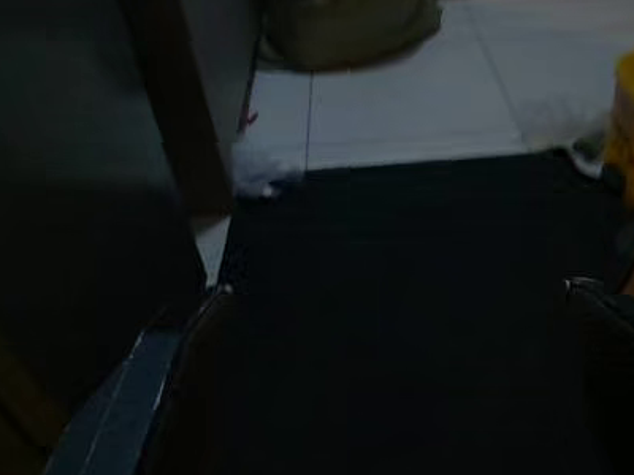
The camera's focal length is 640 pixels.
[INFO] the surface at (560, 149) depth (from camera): 1339 millimetres
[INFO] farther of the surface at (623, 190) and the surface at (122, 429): the surface at (623, 190)
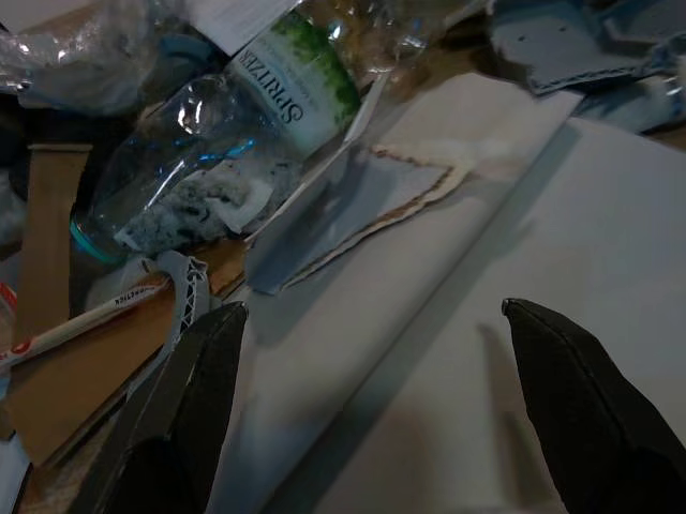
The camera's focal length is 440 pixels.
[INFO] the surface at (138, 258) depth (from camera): 187 millimetres
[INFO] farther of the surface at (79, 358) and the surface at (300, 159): the surface at (300, 159)
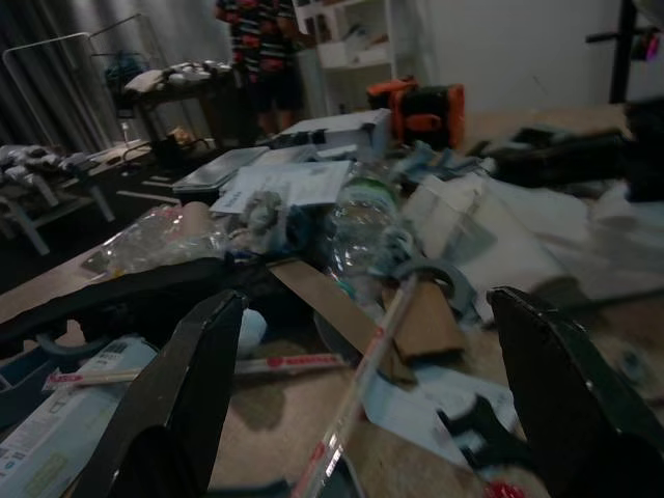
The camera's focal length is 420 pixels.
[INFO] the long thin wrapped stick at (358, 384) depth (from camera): 238 millimetres
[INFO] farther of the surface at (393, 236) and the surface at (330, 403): the surface at (393, 236)
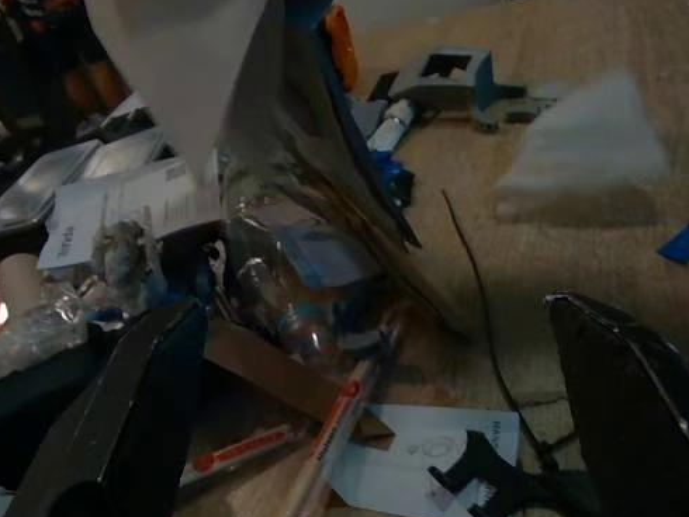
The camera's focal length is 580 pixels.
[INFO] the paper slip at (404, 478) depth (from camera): 251 millimetres
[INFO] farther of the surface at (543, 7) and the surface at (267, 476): the surface at (543, 7)
